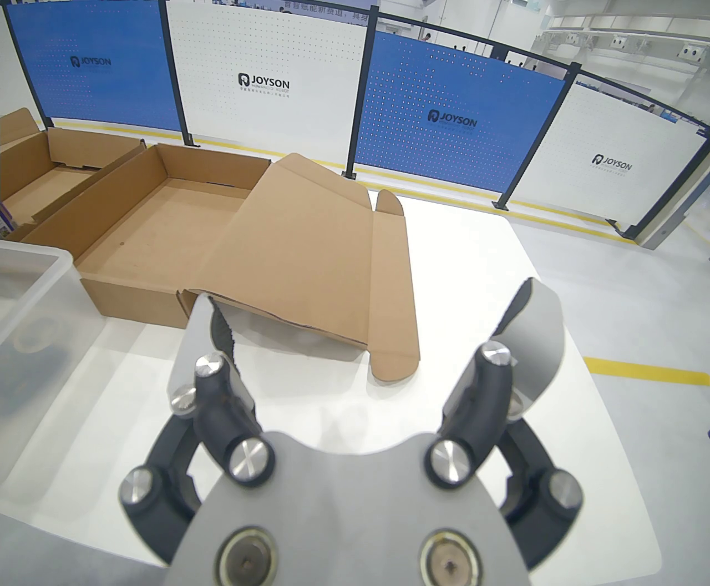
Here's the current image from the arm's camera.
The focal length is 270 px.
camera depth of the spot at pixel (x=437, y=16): 204.5 cm
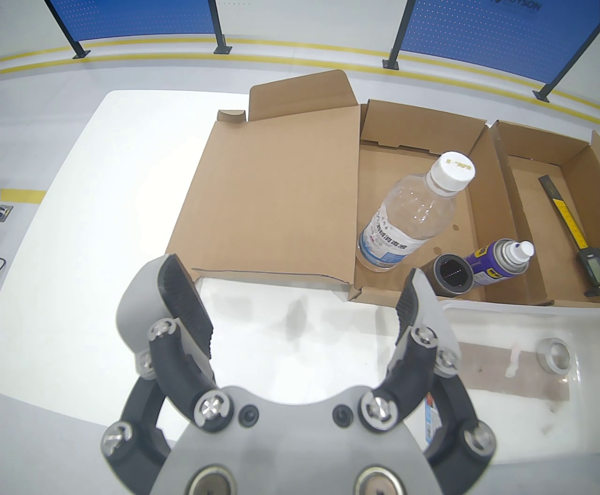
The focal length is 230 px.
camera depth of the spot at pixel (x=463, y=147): 38.4 cm
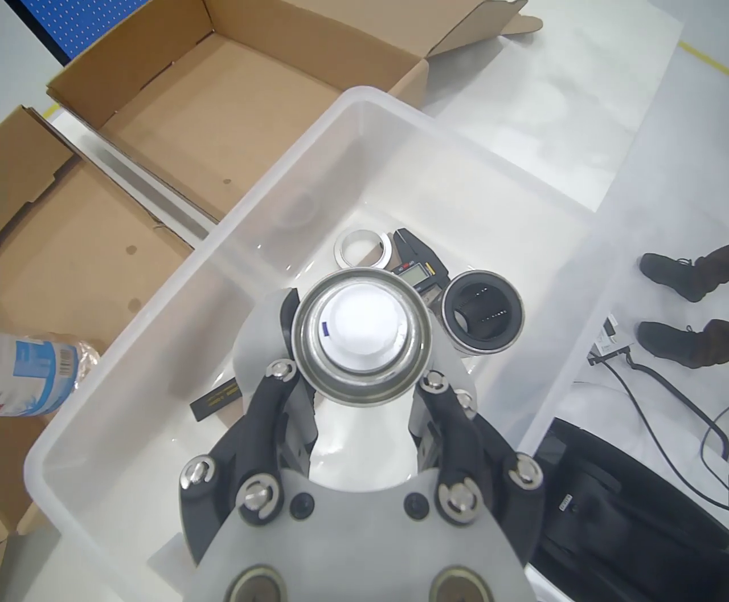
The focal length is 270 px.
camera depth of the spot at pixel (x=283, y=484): 6.3 cm
